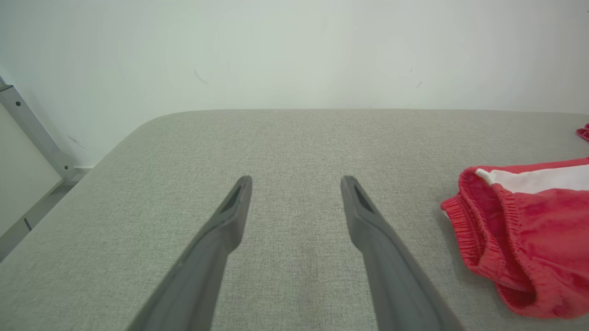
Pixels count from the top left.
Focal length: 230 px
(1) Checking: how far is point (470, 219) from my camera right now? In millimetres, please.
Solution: It's roughly 185 mm from the lens.
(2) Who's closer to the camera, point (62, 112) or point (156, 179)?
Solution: Point (156, 179), by the look of it.
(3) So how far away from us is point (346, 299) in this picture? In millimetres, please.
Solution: 166 mm, roughly.
